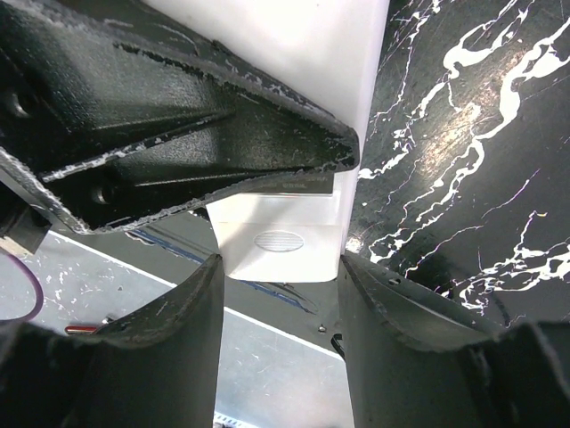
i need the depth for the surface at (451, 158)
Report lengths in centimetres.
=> 25.6
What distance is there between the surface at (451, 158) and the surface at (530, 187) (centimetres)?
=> 6.6
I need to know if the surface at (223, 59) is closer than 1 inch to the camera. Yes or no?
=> No
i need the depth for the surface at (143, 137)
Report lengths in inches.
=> 3.3
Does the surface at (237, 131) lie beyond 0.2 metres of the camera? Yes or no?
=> No
